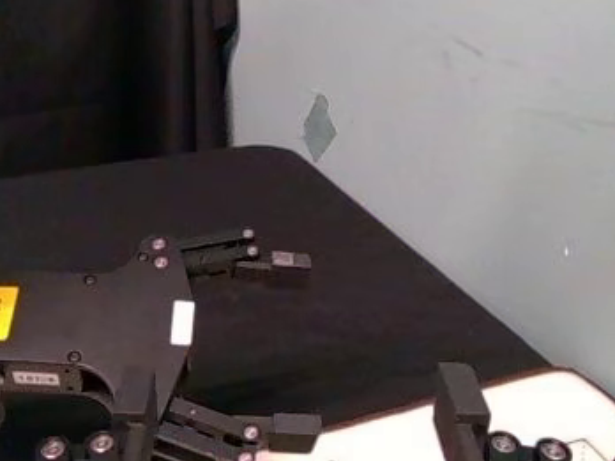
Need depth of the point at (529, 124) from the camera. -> Approximately 46.7 cm.
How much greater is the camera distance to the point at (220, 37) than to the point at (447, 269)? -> Approximately 31.1 cm.
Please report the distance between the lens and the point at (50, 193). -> Approximately 66.6 cm.
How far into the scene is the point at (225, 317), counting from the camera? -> Approximately 50.6 cm.
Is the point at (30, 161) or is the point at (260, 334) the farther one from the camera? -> The point at (30, 161).
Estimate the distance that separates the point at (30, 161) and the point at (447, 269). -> Approximately 57.4 cm.
